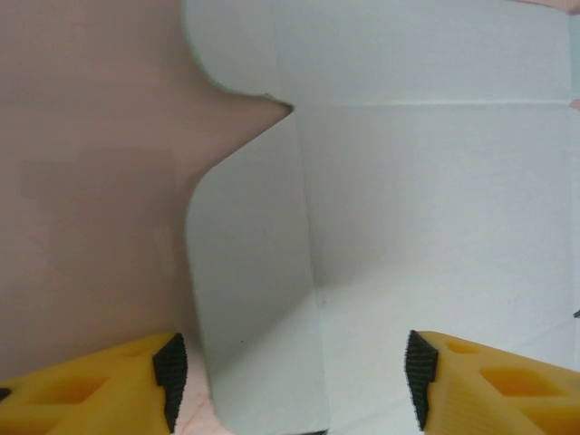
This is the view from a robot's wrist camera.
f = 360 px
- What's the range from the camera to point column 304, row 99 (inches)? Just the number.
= 4.1
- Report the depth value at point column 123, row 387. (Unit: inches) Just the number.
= 2.5
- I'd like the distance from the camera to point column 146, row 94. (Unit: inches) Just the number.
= 3.4
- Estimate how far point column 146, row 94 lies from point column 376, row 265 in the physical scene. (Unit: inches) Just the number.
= 3.4
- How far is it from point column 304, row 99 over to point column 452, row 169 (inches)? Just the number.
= 2.6
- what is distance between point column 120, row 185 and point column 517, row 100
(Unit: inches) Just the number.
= 6.0
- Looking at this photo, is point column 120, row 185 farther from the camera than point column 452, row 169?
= no
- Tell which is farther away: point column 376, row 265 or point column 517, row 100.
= point column 517, row 100
